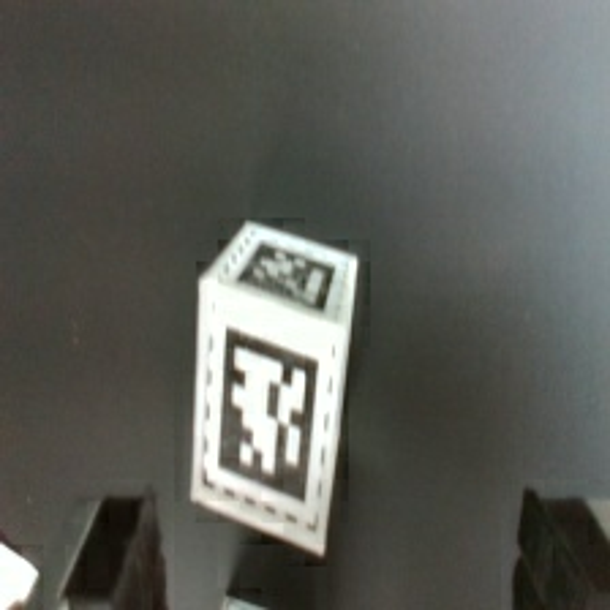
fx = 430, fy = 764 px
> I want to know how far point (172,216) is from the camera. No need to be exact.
Somewhere near 0.12 metres.
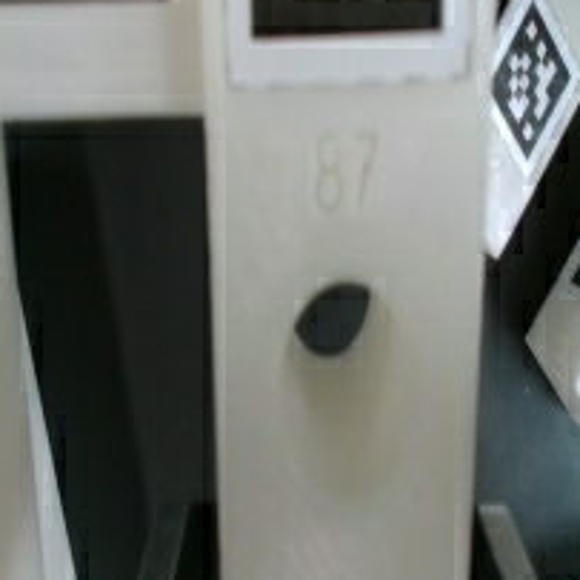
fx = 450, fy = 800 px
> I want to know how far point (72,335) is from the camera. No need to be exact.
Somewhere near 0.18 metres.
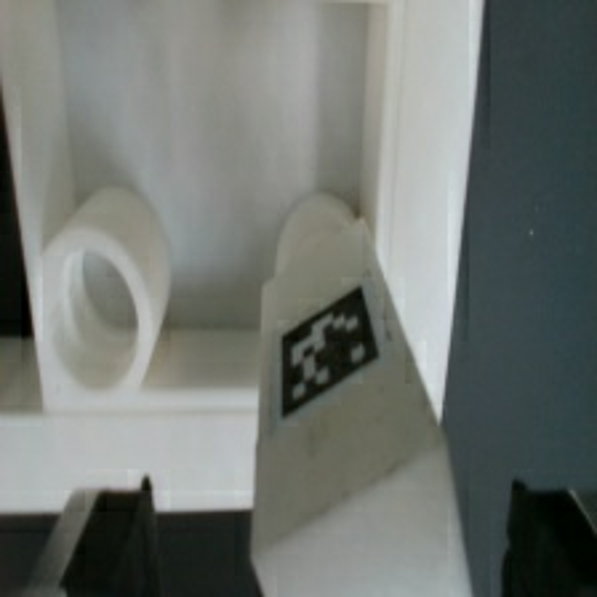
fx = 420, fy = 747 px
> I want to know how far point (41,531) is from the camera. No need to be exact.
Somewhere near 0.17 metres.
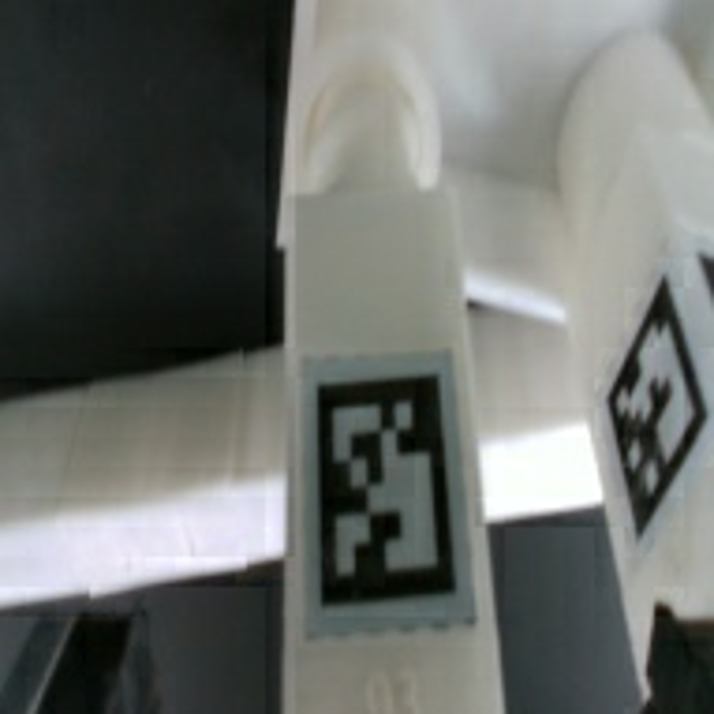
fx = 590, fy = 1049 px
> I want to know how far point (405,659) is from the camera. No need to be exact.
Somewhere near 0.08 metres.
